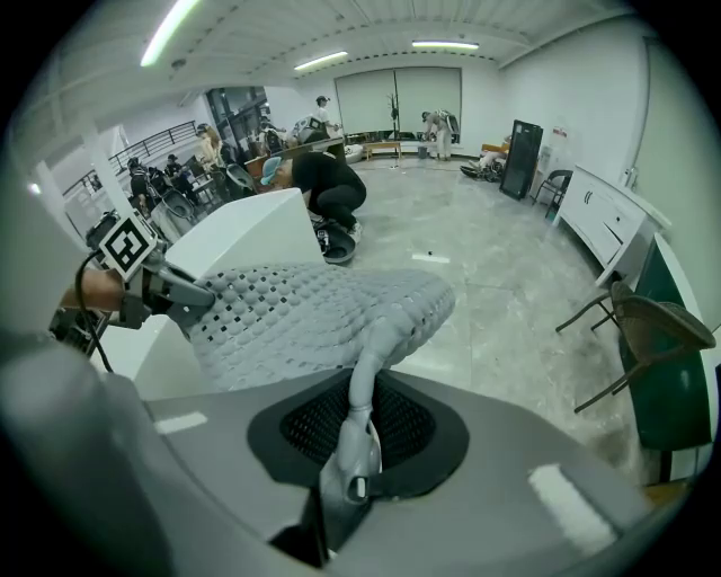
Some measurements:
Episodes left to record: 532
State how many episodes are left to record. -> 532 episodes
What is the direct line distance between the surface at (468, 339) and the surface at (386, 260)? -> Roughly 69.5 centimeters
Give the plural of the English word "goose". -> Geese
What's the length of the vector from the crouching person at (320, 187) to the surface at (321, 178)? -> Roughly 6.3 centimeters
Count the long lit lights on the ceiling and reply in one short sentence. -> There are three long lit lights on the ceiling.
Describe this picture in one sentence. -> A wide-angle view of a bright room with a shiny floor, where a gripper is at a bumpy woven-looking item in the foreground and several people are busy in the background.
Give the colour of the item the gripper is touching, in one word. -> Grey
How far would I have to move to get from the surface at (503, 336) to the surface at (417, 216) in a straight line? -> Roughly 124.7 centimeters
